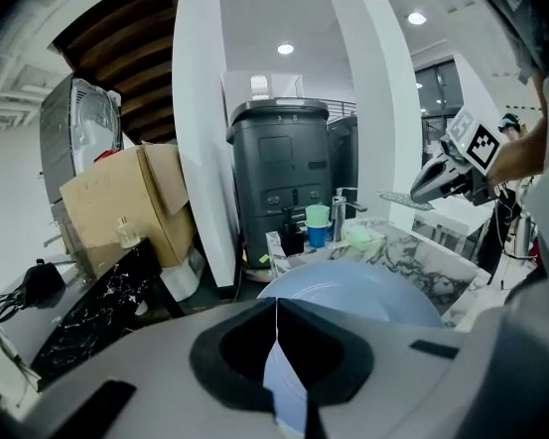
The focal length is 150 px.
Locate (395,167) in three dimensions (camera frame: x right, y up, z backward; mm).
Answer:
(487, 217, -494)

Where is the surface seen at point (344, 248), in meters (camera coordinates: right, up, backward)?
(0.222, -0.091, -0.438)

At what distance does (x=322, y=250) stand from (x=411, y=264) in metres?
0.301

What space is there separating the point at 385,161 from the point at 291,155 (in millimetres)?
436

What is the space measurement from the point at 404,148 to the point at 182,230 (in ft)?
3.310

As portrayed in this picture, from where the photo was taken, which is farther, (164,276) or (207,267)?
(207,267)

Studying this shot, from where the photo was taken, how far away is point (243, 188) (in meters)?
0.779

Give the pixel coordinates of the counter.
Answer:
(425, 258)

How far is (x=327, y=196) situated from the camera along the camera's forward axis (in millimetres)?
838

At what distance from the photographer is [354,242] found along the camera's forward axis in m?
0.423

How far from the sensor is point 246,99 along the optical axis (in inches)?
56.97

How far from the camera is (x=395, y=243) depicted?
0.427 m

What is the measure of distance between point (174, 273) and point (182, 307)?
23.2 cm

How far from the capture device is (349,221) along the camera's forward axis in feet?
1.712

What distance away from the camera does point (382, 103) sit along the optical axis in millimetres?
456

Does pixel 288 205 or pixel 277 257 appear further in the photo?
pixel 288 205

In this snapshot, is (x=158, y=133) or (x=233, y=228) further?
(x=158, y=133)

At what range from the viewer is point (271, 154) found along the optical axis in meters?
0.702
